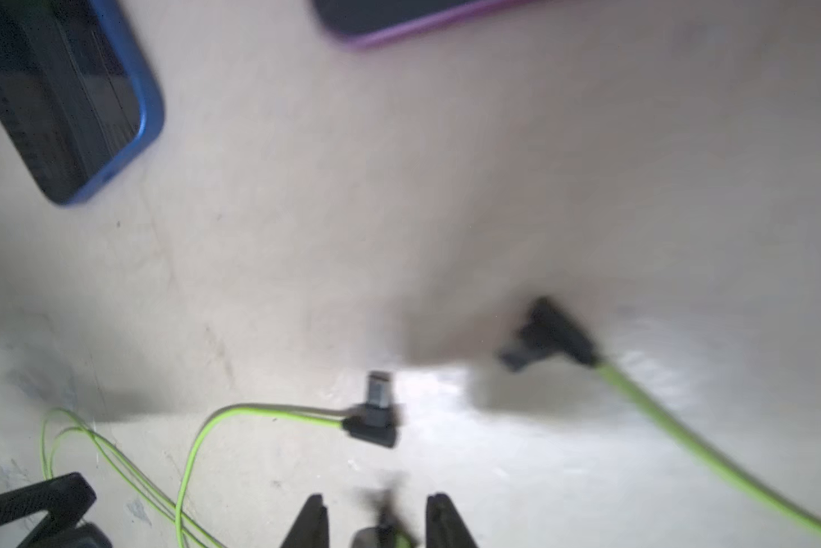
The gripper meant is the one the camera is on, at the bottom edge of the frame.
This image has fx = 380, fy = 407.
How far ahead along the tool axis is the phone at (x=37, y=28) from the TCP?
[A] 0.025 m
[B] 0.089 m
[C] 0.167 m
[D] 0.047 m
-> B
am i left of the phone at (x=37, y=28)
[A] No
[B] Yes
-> A
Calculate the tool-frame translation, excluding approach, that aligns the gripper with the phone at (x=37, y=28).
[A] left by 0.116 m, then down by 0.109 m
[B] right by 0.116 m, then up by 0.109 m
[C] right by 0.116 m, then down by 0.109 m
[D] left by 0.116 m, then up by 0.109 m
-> D
